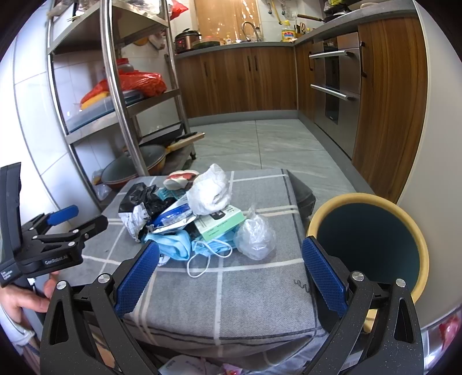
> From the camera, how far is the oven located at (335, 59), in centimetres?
It's roughly 58.4 cm from the lens.
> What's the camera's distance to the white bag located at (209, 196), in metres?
Looks like 0.282 m.
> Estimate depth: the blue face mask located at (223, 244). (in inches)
I'd say 10.8 in.
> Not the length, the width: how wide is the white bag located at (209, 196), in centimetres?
About 8.3 cm across.
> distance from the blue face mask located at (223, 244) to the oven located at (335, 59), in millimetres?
Close to 961 mm.
